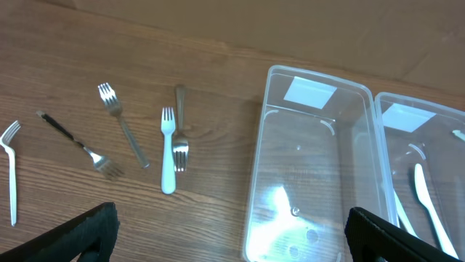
Operator: quick check: the metal fork near (113, 106) left or right of the tool tip
A. left
B. right
Robot: A.
Operator: Quick one: depth of the metal fork near (113, 106)?
A. 925 mm
B. 435 mm
C. 634 mm
D. 1350 mm
Robot: B.
Operator: Range to the white plastic fork near (168, 123)?
A. 262 mm
B. 430 mm
C. 704 mm
Robot: B.
